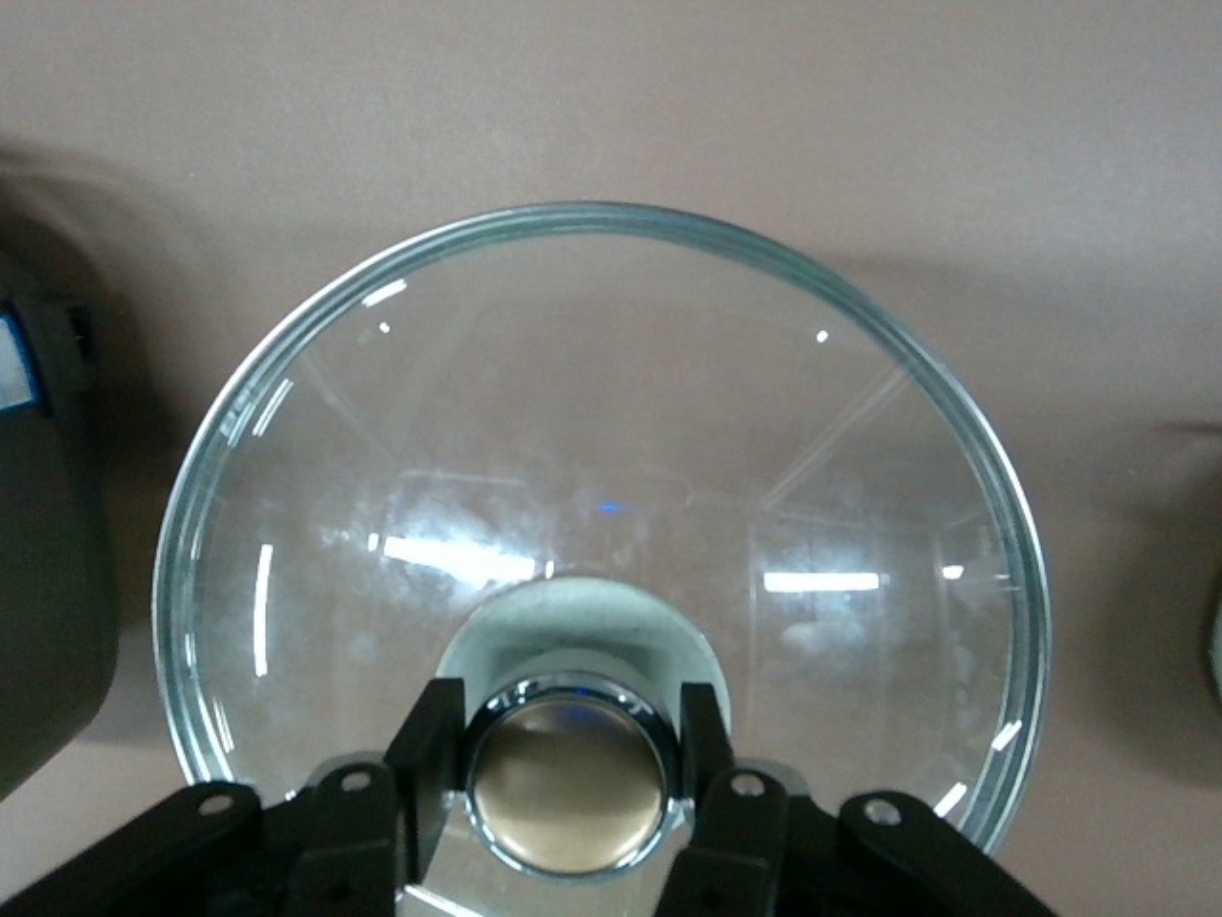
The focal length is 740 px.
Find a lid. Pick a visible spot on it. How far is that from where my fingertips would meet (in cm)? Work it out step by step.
Where the fingertips would meet: pixel (570, 746), depth: about 16.4 cm
Lid: pixel (863, 583), depth: about 29.6 cm
Ahead = object depth - fingertip depth = 29.6 - 16.4 = 13.2 cm
Right of the fingertips: about 10.9 cm
Down from the fingertips: about -1.5 cm
Distance = sqrt(ahead^2 + right^2 + down^2) = sqrt(13.2^2 + 10.9^2 + (-1.5)^2) = 17.2 cm
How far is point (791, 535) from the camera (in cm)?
31.5
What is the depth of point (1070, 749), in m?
0.488
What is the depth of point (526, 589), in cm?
16.6
